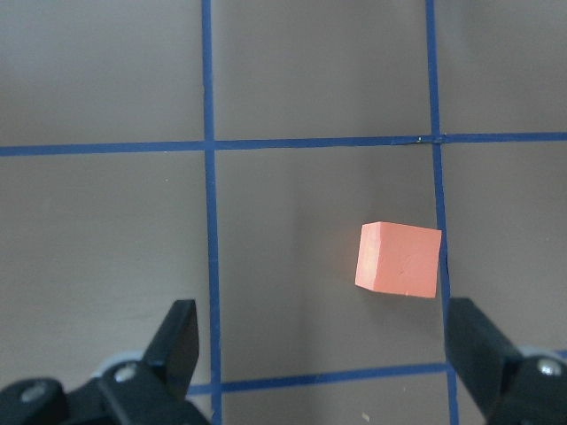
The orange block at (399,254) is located 23 centimeters from the end effector's fingertips.
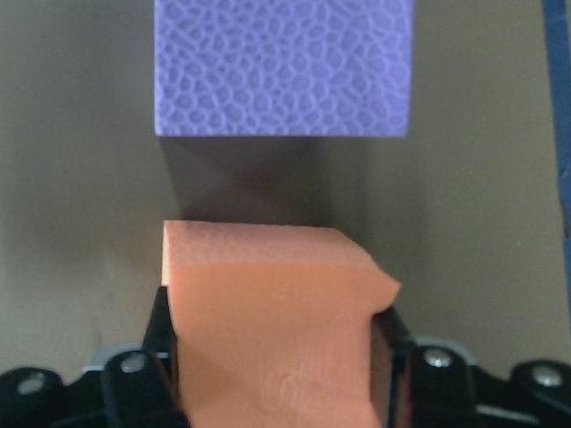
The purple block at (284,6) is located 9 centimeters from the end effector's fingertips.
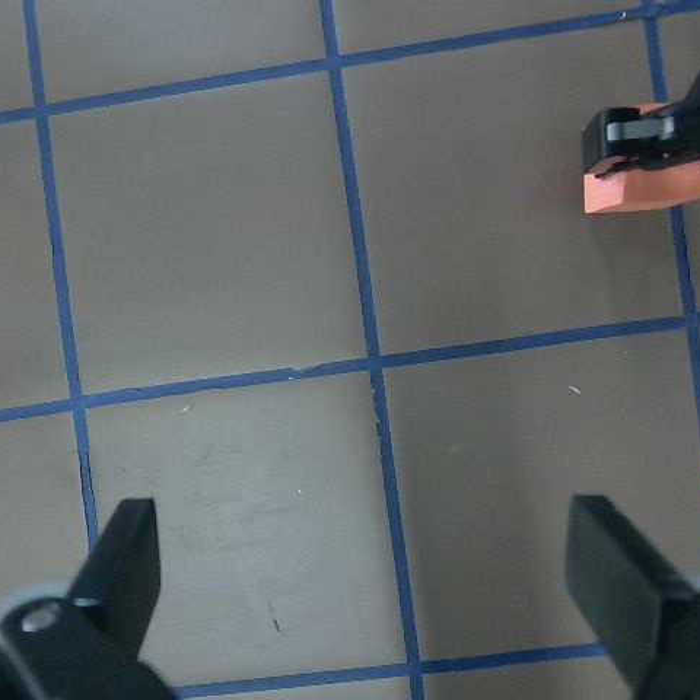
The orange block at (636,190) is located 38 centimeters from the end effector's fingertips.
